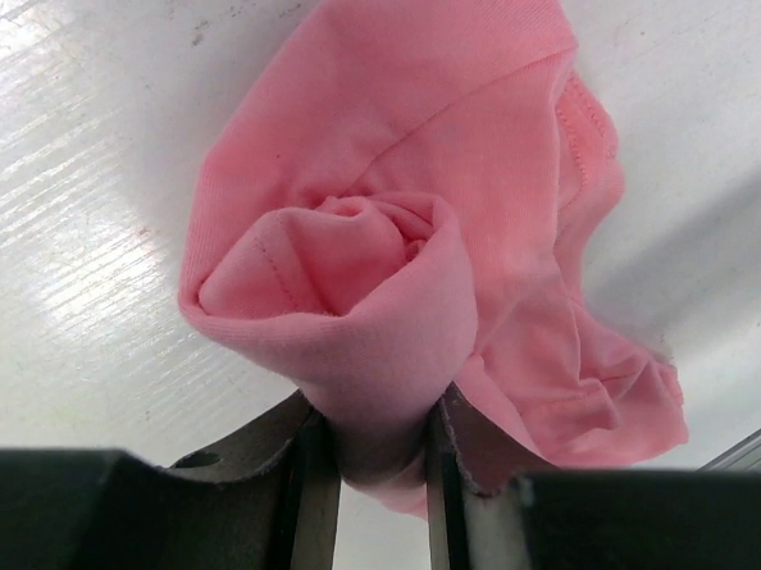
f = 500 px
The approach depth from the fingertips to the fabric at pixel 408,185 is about 35 mm.
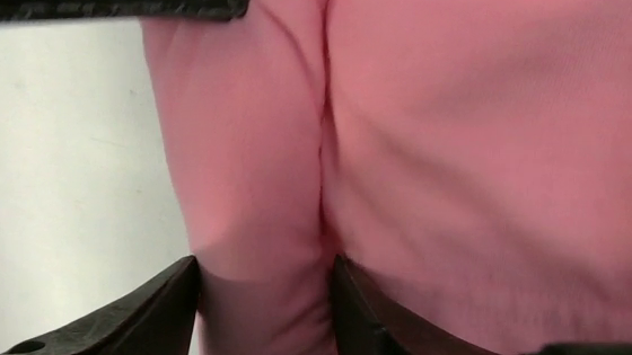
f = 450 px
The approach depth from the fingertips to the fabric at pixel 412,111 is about 12 mm.
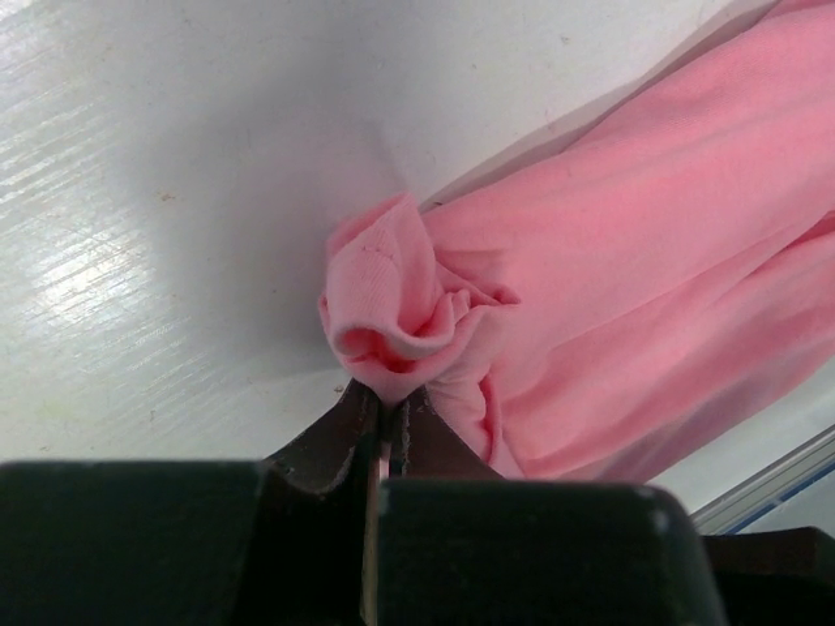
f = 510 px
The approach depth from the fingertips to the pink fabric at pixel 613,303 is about 34 mm.
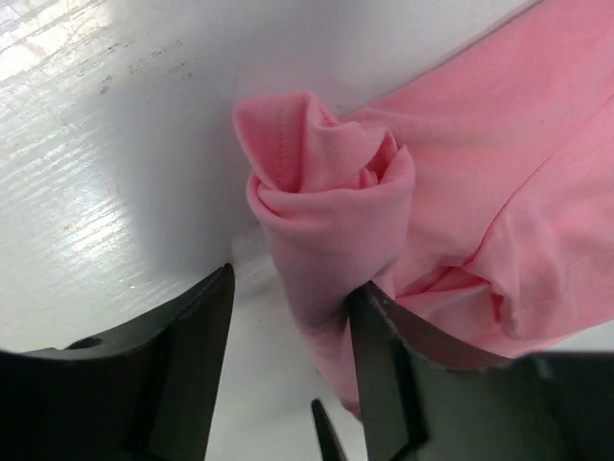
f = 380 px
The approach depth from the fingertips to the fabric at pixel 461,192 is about 33 mm.
